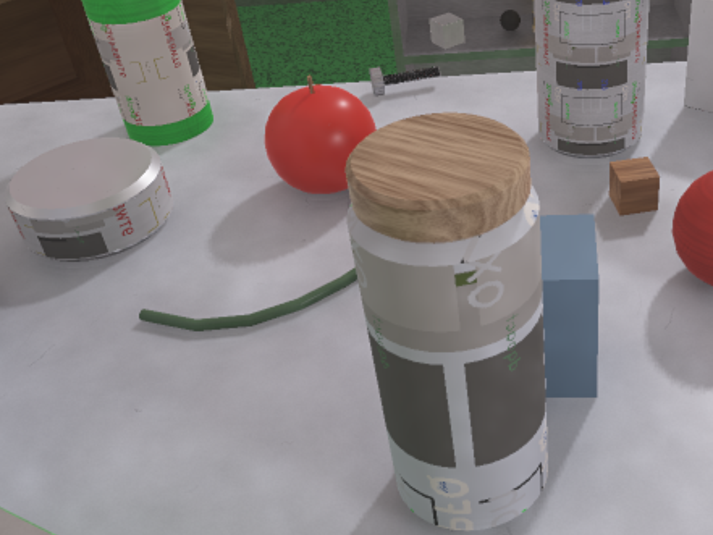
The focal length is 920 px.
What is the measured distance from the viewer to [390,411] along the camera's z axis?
1.069ft

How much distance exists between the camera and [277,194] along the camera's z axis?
0.570m

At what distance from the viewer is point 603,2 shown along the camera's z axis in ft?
1.611

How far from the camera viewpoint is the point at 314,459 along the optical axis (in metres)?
0.393

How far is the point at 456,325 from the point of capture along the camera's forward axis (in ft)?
0.928

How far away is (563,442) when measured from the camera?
1.238ft

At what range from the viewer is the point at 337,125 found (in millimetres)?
523

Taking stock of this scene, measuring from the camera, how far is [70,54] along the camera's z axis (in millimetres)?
2156

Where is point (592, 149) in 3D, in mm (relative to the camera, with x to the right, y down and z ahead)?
(142, -72, 545)

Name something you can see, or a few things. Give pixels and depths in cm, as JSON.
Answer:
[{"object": "can", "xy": [89, 199], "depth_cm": 52.4}, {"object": "jar", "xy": [453, 312], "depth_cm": 28.0}]
